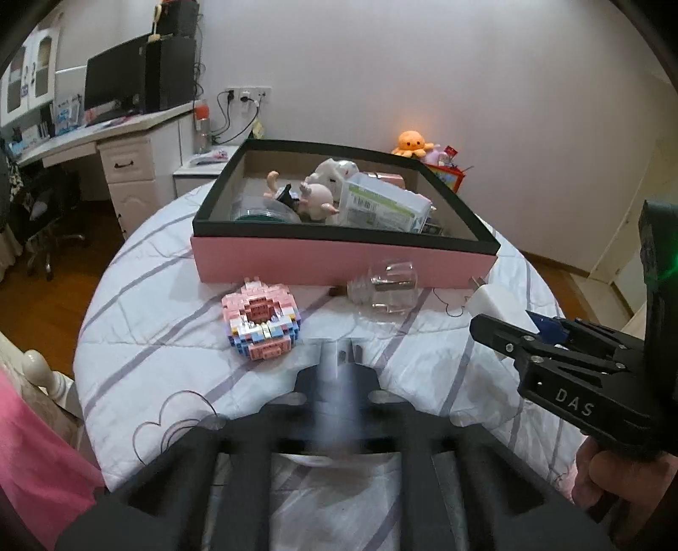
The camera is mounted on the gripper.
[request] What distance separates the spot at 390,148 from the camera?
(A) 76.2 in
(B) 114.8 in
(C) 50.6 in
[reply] C
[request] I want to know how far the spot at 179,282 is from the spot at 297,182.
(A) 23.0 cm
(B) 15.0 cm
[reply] A
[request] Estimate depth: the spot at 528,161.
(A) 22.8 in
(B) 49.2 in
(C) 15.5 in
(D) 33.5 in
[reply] B
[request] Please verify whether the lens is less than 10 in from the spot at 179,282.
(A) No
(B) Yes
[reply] B
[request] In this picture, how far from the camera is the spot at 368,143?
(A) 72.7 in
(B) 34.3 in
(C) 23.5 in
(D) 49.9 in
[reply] D
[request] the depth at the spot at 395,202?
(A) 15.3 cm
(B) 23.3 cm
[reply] B
